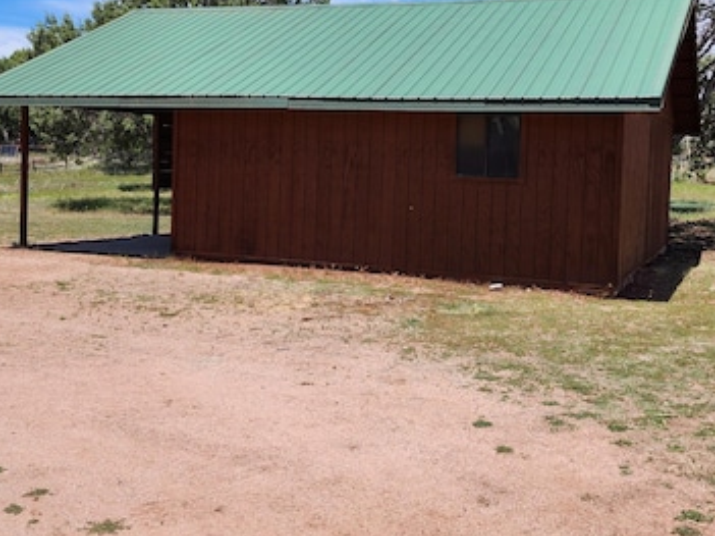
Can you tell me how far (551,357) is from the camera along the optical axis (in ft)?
25.8

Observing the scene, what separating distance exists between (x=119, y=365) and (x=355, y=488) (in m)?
3.43

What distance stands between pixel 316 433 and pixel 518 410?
149 centimetres

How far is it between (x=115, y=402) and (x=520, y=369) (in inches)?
131

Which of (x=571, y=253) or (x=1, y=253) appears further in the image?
(x=1, y=253)

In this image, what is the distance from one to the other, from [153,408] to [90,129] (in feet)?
76.2

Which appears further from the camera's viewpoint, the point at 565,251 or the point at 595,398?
the point at 565,251

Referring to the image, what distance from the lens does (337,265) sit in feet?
44.9

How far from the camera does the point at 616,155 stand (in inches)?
454

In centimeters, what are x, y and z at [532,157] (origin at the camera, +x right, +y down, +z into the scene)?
(254, -159, 1205)

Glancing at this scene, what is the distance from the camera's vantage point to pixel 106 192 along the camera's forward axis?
108ft

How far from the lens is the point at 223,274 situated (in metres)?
13.3

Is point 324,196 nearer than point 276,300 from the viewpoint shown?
No

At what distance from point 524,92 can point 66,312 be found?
6509 millimetres

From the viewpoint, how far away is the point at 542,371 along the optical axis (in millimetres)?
7331

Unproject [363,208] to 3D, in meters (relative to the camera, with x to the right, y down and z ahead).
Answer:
(0.11, -0.94, 13.38)

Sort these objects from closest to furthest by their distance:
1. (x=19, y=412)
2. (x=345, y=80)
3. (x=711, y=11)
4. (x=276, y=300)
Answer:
(x=19, y=412) < (x=276, y=300) < (x=345, y=80) < (x=711, y=11)

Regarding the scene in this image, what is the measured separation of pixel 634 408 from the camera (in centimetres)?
620

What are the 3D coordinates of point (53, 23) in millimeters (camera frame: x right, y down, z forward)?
(-10474, -8497, 29628)

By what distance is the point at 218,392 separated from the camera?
6727 mm

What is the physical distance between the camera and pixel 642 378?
7110mm

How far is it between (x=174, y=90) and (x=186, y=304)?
491 cm

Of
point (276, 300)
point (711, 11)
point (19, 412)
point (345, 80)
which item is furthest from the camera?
point (711, 11)
